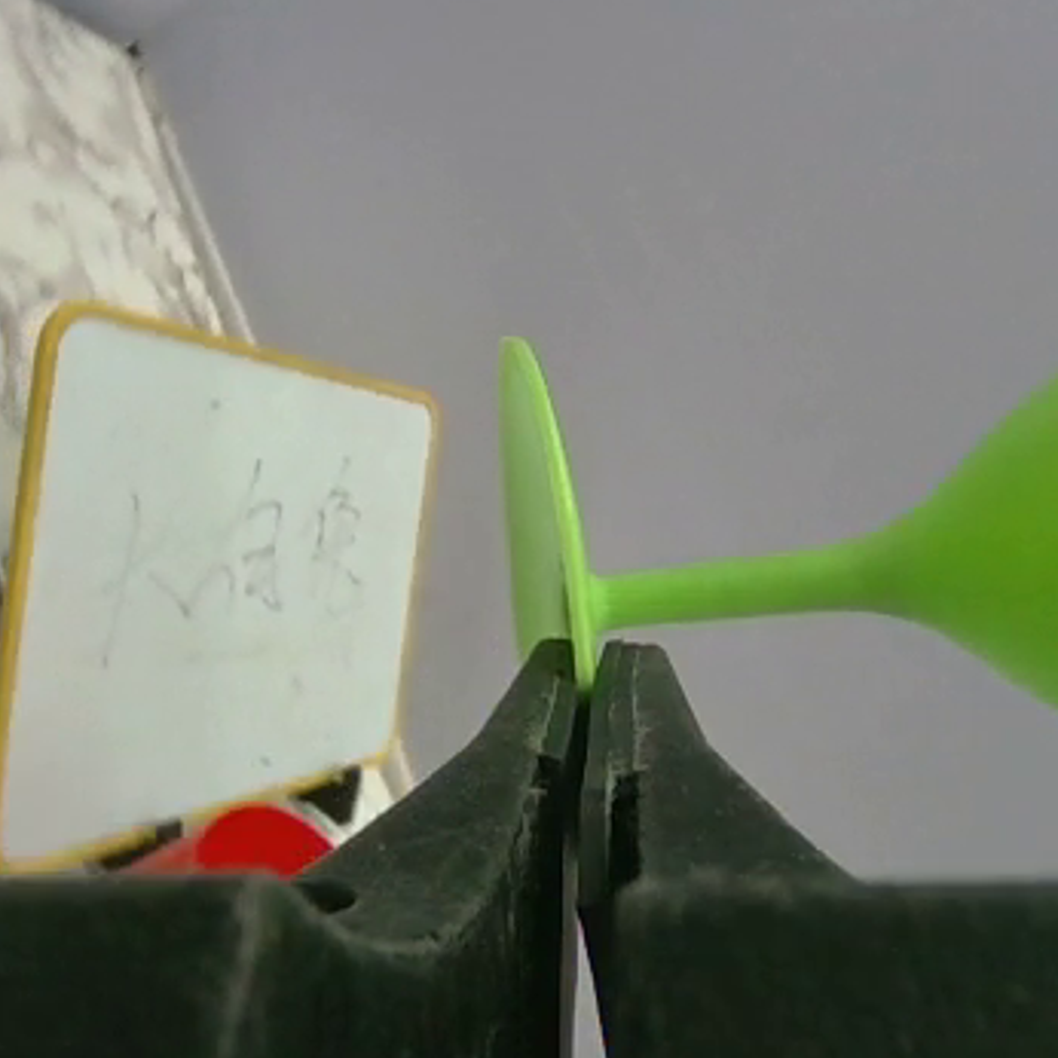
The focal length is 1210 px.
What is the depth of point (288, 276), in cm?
83.3
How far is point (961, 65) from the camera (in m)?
0.692
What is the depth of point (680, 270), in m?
0.738
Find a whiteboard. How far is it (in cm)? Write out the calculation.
Location: (221, 515)
Opposite edges: (179, 818), (243, 345)
Size in pixels = sqrt((243 - 179)**2 + (818 - 345)**2) = 477 px
True size ~ 20.6 cm
Distance = focal length * true size / size in pixels = 1210 * 20.6 / 477 = 52.3 cm
